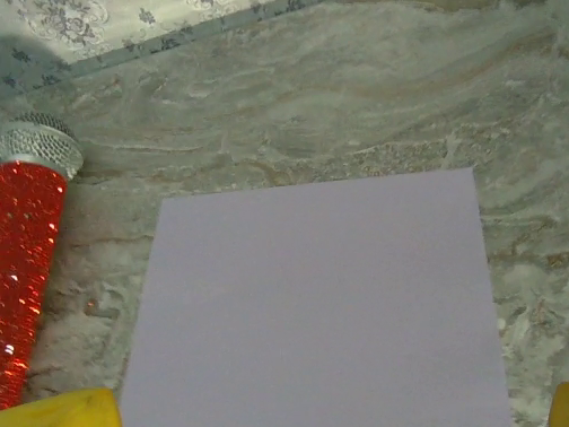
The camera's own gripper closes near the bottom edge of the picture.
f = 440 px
the red glitter cylinder at (14, 279) from gripper fingertips (cm)	23.3
